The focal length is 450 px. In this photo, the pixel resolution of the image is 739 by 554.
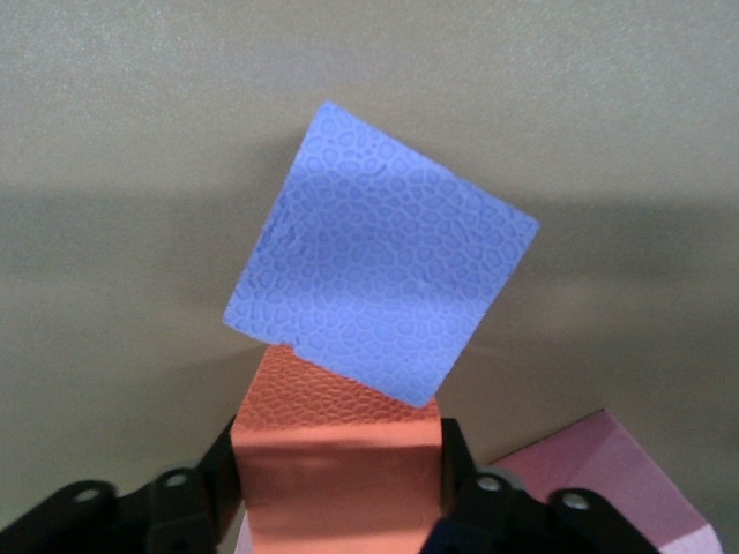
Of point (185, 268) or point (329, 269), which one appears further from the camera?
point (185, 268)

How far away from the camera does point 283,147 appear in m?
0.155

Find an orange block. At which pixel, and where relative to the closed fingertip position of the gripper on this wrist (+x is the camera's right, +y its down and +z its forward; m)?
(334, 450), offset (0.000, -0.016, -0.042)

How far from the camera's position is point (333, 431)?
0.121 meters

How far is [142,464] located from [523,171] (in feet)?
0.651

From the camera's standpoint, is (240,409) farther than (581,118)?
No

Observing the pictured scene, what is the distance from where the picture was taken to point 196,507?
0.097 m

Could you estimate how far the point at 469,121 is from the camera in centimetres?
15.5

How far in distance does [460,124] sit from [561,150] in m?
0.038

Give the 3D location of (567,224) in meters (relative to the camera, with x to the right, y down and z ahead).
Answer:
(0.073, -0.022, 0.168)

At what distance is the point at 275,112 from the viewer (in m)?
0.152

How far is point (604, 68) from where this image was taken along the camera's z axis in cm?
15.2

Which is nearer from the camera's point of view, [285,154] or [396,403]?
[396,403]

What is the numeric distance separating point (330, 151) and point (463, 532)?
8.3 centimetres

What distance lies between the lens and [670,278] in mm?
177

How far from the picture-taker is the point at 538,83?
0.152 meters

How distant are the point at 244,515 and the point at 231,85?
181 millimetres

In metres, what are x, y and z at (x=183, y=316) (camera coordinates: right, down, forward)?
(-0.074, 0.014, 0.173)
